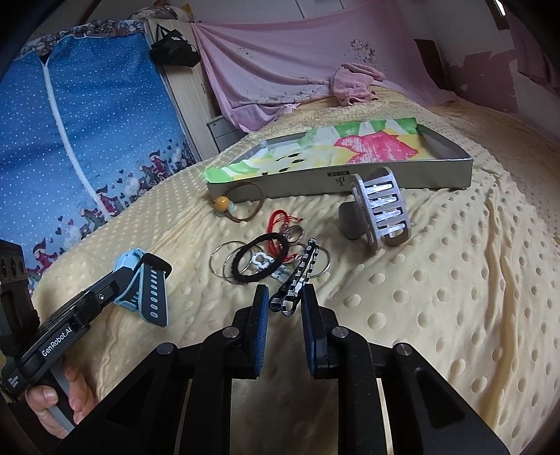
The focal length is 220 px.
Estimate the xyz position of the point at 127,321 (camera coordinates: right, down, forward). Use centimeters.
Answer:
(-16.8, 9.3, 17.7)

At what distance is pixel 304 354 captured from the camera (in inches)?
4.25

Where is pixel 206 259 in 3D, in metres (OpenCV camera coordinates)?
(-0.077, 0.024, 0.211)

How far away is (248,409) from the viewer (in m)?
0.088

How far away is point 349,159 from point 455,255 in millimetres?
238

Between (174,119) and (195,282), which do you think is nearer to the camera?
(195,282)

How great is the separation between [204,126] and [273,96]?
0.553m

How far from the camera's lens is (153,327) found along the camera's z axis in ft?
0.521

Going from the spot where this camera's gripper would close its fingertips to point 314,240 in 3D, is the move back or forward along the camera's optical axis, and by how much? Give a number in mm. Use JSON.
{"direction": "forward", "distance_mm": 23}

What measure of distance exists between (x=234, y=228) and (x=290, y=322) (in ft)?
0.451

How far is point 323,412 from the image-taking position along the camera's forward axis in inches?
3.04

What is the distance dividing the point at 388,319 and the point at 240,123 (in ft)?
4.950

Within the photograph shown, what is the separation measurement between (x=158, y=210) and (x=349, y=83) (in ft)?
3.940

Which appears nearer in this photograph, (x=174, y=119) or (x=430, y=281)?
(x=430, y=281)

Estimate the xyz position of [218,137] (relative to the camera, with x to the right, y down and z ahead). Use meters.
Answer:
(-0.471, -0.743, 1.452)

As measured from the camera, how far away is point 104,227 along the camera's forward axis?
0.965 ft

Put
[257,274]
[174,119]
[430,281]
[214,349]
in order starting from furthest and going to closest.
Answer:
1. [174,119]
2. [257,274]
3. [430,281]
4. [214,349]

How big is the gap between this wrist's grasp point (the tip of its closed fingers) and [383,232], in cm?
7.8

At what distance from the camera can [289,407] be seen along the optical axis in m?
0.085

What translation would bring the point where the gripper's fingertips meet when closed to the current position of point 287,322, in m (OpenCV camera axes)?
(0.003, 0.019, 0.002)

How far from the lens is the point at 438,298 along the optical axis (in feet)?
0.336

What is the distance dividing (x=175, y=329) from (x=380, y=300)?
15.4 cm

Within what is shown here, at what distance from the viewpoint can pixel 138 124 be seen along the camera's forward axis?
2.658ft

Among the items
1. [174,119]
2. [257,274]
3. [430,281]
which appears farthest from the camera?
[174,119]

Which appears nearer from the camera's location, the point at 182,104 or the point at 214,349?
the point at 214,349

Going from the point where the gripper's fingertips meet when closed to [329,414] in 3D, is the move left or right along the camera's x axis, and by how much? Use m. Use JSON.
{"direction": "right", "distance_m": 0.022}

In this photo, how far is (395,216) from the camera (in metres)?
0.134
